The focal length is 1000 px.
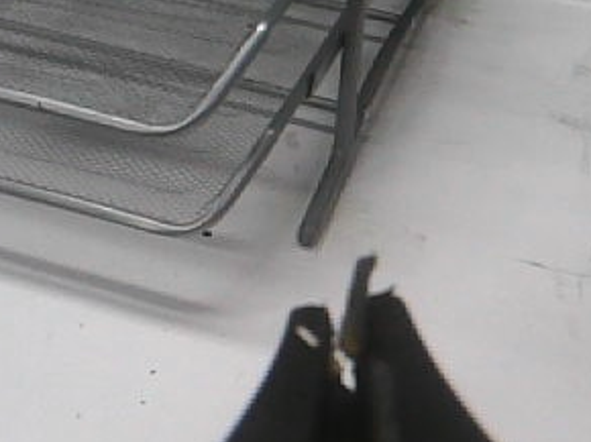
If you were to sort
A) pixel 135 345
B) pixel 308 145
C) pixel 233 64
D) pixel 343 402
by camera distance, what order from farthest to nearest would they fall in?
1. pixel 308 145
2. pixel 135 345
3. pixel 233 64
4. pixel 343 402

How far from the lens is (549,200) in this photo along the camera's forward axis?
0.51 m

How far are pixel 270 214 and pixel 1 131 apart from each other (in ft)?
0.48

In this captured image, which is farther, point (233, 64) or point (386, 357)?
point (233, 64)

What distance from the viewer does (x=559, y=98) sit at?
0.58 metres

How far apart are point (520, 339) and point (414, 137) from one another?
147 millimetres

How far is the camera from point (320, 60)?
1.531ft

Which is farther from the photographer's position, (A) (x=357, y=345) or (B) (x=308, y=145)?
(B) (x=308, y=145)

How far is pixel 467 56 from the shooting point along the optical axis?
61.0 cm

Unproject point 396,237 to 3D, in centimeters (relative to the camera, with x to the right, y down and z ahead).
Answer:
(4.9, 0.8, 48.9)

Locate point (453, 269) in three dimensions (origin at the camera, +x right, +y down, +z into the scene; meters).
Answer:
(0.074, 0.023, 0.473)

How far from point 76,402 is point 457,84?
0.964 feet

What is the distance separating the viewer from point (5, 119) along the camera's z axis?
1.743ft

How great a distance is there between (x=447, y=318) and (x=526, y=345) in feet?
0.12

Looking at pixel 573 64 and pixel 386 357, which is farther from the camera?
pixel 573 64

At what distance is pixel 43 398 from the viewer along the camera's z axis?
1.352 feet

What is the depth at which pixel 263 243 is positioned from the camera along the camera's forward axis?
0.48 metres

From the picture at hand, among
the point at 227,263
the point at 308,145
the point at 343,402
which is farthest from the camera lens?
the point at 308,145

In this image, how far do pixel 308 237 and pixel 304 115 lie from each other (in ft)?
0.33

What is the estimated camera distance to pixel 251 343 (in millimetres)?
436

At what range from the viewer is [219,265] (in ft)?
1.54

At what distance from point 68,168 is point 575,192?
0.848ft

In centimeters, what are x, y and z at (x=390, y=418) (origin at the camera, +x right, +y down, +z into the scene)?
(0.8, 1.7, 8.9)
